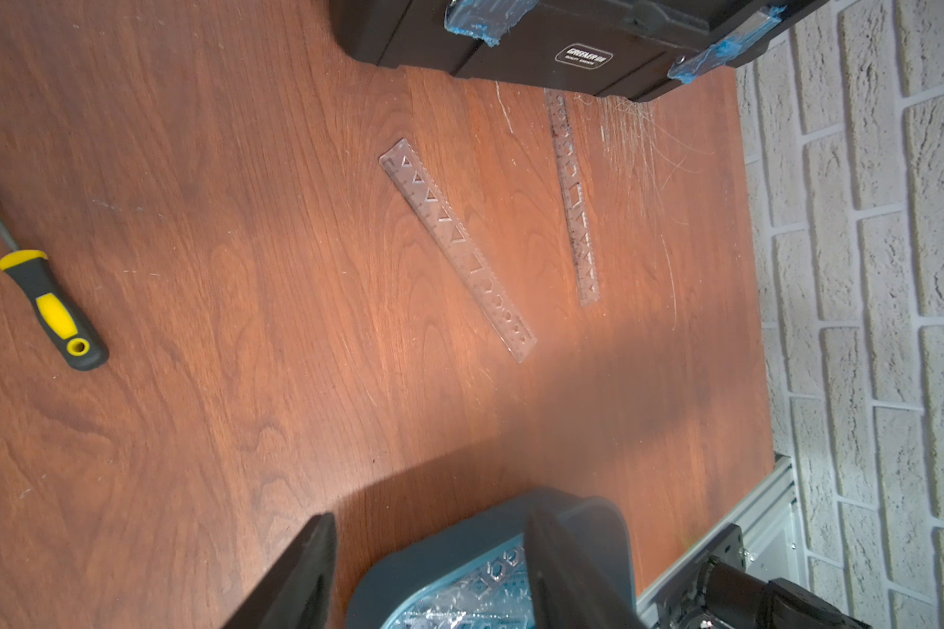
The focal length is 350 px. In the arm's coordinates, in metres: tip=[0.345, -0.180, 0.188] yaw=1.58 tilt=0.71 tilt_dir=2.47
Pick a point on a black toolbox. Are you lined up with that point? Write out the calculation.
Black toolbox: at (590, 46)
Where the gripper would land, going straight down: (318, 410)
Error right in the picture ≈ 0.196 m
Error up in the picture ≈ 0.270 m
Picture right, in the arm's axes = (cos(yaw), sin(yaw)) = (cos(1.58), sin(1.58)) = (-0.009, 1.000)
Picture up, in the arm's axes = (-sin(yaw), cos(yaw)) = (-1.000, -0.009)
Move = error right × picture right + error up × picture up = 0.196 × (-0.009, 1.000) + 0.270 × (-1.000, -0.009) = (-0.272, 0.194) m
New position = tip + move = (0.345, -0.180) + (-0.272, 0.194) = (0.073, 0.014) m
Distance to move = √((-0.272)² + 0.194²) = 0.334 m
Lined up (within 0.02 m)? 0.334 ≥ 0.02, so no
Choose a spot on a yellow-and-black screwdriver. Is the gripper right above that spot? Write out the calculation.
Yellow-and-black screwdriver: at (76, 339)
Where the gripper would land, going straight down: (318, 410)
Error right in the picture ≈ -0.125 m
Error up in the picture ≈ 0.047 m
Picture right, in the arm's axes = (cos(yaw), sin(yaw)) = (cos(1.58), sin(1.58)) = (-0.009, 1.000)
Picture up, in the arm's axes = (-sin(yaw), cos(yaw)) = (-1.000, -0.009)
Move = error right × picture right + error up × picture up = -0.125 × (-0.009, 1.000) + 0.047 × (-1.000, -0.009) = (-0.046, -0.125) m
New position = tip + move = (0.345, -0.180) + (-0.046, -0.125) = (0.299, -0.305) m
Distance to move = √((-0.046)² + (-0.125)²) = 0.133 m
Lined up (within 0.02 m)? 0.133 ≥ 0.02, so no
